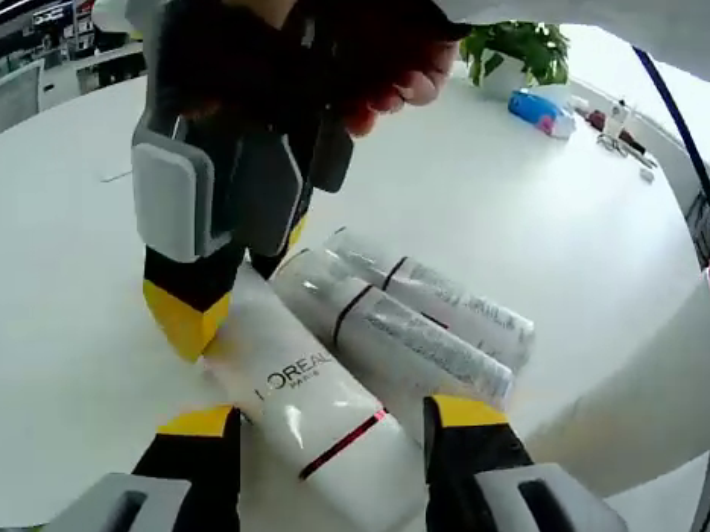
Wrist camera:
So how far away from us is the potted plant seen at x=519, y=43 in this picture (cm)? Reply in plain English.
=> The camera sees the potted plant seen at x=519, y=43 at a depth of 57.0 cm.
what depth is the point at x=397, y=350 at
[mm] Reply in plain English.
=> The point at x=397, y=350 appears at a camera distance of 130 mm.
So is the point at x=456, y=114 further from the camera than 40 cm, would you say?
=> yes
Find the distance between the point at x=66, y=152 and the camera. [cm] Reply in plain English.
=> Looking through the camera, the point at x=66, y=152 is about 27.9 cm away.
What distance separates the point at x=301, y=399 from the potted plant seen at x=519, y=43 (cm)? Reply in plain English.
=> Between the point at x=301, y=399 and the potted plant seen at x=519, y=43, the distance is 85.8 cm.
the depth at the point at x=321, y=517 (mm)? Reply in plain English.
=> The distance between the lens and the point at x=321, y=517 is 99 mm.
